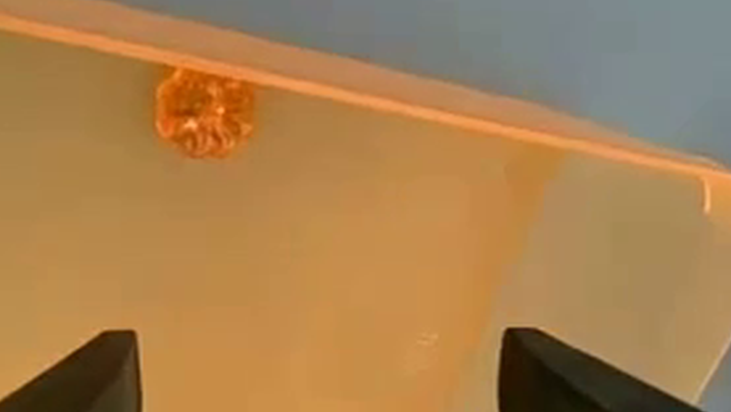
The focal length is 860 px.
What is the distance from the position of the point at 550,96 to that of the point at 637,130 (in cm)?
3.5

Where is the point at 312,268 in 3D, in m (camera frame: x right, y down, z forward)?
(-0.015, 0.017, 0.233)

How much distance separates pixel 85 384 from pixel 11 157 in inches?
4.72

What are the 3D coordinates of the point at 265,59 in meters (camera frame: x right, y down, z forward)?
(-0.023, -0.033, 0.195)

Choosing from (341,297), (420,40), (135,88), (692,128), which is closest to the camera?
(135,88)

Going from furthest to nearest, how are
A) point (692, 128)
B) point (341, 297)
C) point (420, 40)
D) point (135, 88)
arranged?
1. point (692, 128)
2. point (341, 297)
3. point (420, 40)
4. point (135, 88)

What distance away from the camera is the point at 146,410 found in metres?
0.228

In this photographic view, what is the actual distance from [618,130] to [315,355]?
10.9 cm

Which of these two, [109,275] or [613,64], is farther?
[613,64]

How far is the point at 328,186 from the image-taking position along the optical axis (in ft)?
0.736

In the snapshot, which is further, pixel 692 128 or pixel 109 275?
pixel 692 128

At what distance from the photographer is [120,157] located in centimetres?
19.7

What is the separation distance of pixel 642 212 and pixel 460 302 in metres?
0.059

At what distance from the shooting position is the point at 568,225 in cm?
25.0

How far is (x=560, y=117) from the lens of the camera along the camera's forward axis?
244mm

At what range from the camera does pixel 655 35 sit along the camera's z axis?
0.251 meters

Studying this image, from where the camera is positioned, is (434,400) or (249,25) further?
(434,400)

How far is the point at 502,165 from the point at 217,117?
0.088 m

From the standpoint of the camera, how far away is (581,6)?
9.30 inches

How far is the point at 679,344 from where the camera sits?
0.218m

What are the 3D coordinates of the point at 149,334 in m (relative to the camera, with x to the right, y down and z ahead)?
(-0.057, 0.034, 0.219)

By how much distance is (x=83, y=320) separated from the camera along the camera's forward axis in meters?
0.209

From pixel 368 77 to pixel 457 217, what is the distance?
0.055 m
